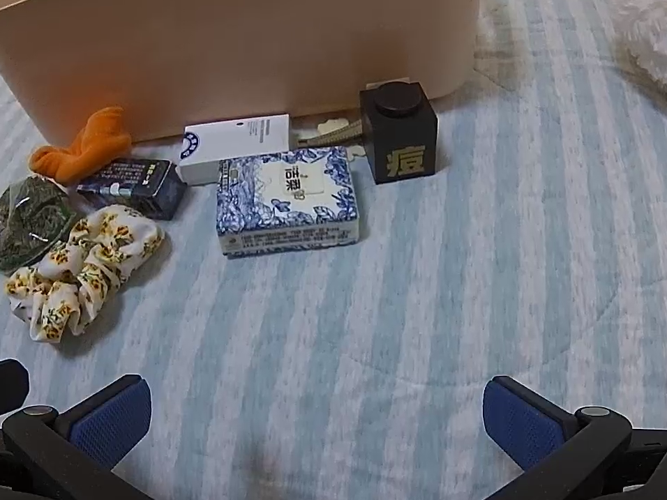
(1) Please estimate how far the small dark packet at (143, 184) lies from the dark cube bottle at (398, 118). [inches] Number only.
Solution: 4.9
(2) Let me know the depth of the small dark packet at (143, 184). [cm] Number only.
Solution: 24.1
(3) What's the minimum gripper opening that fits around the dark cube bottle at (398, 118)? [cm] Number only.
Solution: 3.5
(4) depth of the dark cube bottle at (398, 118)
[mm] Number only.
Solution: 233
